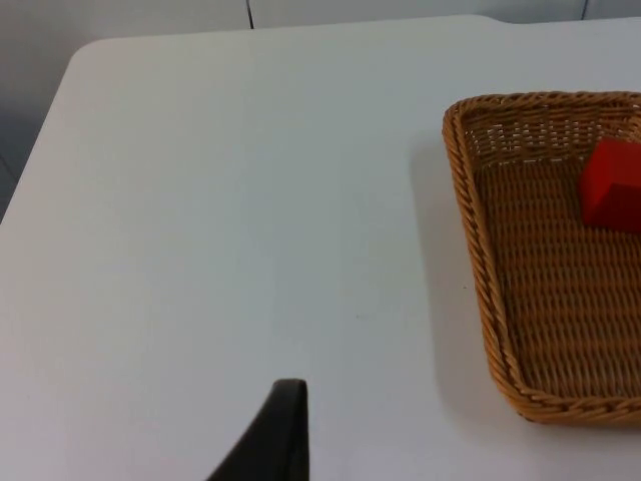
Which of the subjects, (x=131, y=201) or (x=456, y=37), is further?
(x=456, y=37)

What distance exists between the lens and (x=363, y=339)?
0.452 m

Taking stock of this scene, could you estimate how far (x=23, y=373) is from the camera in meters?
0.451

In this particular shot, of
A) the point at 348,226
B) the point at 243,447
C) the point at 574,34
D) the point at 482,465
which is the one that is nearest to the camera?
the point at 243,447

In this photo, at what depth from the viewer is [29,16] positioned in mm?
708

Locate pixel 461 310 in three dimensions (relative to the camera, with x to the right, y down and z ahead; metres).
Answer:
(0.103, 0.045, 0.463)

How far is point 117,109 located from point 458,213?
14.58 inches

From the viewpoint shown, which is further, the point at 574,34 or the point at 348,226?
the point at 574,34

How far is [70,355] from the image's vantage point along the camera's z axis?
458 millimetres

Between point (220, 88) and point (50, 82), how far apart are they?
10.33 inches

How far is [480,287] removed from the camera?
0.401m

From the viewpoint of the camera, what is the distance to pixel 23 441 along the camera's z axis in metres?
0.417

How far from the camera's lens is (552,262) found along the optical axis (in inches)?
18.59

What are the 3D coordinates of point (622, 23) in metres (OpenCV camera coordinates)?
(0.336, -0.256, 0.697)

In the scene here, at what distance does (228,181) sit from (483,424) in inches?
12.11

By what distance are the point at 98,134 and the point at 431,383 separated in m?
0.414

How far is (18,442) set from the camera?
0.417 metres

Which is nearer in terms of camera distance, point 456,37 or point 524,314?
point 524,314

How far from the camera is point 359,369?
437mm

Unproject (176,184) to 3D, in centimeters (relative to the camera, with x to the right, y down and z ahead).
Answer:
(-13.6, -6.1, 56.8)

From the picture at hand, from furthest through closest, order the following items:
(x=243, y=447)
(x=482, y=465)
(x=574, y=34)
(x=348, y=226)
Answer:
(x=574, y=34) > (x=348, y=226) > (x=482, y=465) > (x=243, y=447)

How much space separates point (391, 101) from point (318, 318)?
0.271 meters

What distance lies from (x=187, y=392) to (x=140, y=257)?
0.137m
